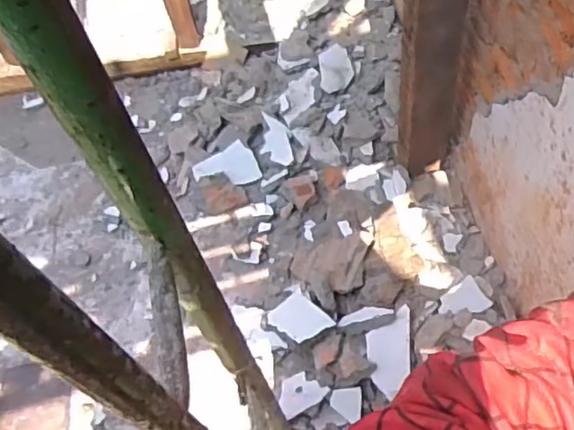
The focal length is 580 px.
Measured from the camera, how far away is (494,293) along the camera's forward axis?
1331mm

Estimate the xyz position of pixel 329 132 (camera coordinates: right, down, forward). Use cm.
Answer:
(12.9, -23.9, 167.6)

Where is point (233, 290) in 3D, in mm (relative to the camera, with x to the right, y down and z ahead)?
(-120, 182, 1543)

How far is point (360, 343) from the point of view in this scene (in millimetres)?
1341

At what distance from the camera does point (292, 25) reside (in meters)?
1.869

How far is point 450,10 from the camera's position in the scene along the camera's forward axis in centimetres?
110.1

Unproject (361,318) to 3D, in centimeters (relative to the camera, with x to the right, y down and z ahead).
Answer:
(17.7, 23.2, 134.2)

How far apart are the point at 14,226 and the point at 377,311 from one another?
97.2 centimetres

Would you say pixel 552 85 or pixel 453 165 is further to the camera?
pixel 453 165

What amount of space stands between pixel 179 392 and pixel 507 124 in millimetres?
887

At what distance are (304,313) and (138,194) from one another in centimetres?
93.9

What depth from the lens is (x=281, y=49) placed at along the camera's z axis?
6.047 feet

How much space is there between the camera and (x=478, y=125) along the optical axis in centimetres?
127.3

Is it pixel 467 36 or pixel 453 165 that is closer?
pixel 467 36

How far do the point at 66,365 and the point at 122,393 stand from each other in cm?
6.1

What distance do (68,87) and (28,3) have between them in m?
0.065

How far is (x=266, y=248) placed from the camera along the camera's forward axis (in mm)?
1568

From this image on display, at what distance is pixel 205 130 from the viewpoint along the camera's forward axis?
1759 mm

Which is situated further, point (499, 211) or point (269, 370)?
point (269, 370)

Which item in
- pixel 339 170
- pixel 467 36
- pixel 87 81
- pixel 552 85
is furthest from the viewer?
pixel 339 170

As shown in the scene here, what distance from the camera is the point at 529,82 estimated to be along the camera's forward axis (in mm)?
991

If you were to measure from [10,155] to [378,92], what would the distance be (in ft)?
3.488

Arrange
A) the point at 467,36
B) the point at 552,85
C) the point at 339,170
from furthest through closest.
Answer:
the point at 339,170 > the point at 467,36 > the point at 552,85
